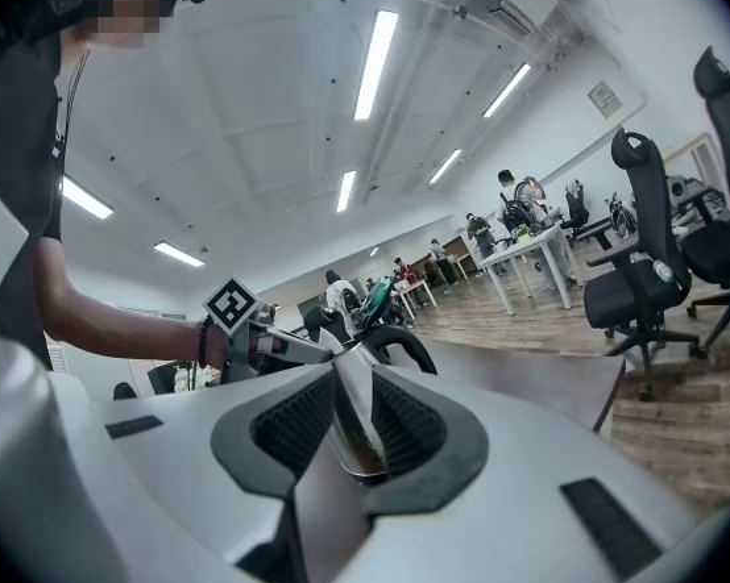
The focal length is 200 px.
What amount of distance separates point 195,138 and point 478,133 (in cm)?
582.9

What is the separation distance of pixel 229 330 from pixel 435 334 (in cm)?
318.1

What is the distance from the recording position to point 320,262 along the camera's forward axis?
488.0 centimetres

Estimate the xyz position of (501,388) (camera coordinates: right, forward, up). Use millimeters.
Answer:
(260, 328, -192)

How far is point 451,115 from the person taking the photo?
9.639ft

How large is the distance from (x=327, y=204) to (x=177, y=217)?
3409 millimetres

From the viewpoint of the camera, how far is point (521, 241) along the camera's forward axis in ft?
5.65

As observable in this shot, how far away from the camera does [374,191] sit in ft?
16.04

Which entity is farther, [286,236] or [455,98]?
[286,236]

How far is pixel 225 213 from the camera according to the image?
340.2cm

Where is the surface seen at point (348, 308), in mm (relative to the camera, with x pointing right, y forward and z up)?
(-257, 3104, -270)

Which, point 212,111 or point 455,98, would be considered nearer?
point 212,111

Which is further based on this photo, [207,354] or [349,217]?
[349,217]

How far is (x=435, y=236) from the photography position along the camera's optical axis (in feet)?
20.13

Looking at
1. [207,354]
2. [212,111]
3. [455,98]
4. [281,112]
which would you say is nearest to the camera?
[207,354]

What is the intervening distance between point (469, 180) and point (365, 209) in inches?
122.69

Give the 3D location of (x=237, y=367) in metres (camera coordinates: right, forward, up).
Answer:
(-0.175, 0.243, -0.111)

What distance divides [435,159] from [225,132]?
4.77 meters

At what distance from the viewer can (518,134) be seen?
2961mm

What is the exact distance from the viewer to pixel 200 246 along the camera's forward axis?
374.1 cm

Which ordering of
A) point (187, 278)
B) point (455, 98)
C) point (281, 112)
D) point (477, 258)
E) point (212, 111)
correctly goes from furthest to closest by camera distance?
1. point (477, 258)
2. point (187, 278)
3. point (455, 98)
4. point (281, 112)
5. point (212, 111)

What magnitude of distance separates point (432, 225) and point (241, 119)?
5818 millimetres

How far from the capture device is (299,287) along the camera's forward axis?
18.212 ft
